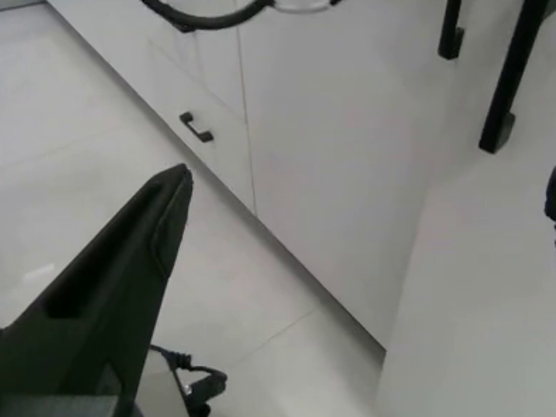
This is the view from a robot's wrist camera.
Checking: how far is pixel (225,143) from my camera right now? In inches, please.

Depth: 35.2 in.

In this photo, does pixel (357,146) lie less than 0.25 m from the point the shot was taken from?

no

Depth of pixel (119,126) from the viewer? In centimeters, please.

Maybe 126.0 cm.

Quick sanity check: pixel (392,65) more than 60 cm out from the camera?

no

